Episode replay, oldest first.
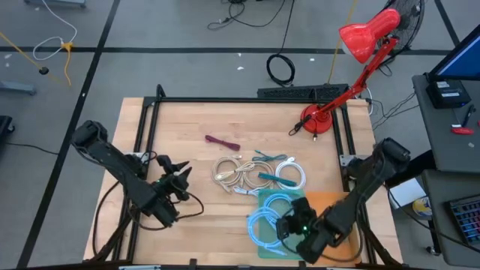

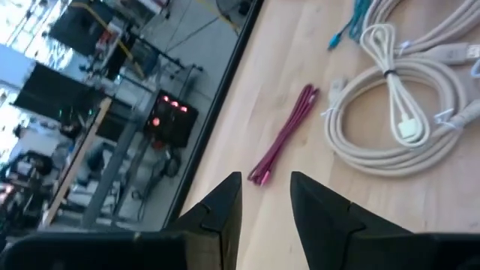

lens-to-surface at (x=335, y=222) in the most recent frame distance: 0.06 m.
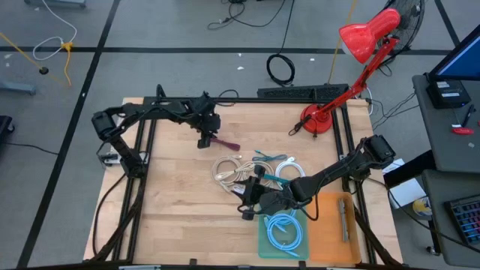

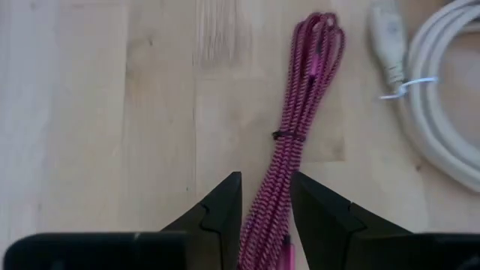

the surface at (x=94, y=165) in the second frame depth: 3.08 m.
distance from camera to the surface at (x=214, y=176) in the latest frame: 0.15 m.
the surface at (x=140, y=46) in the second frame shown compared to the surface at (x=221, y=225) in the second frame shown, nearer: The surface at (x=221, y=225) in the second frame shown.
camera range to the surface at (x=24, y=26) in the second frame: 2.97 m.
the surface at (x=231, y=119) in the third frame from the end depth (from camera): 0.50 m.
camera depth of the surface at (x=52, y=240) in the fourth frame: 0.04 m.
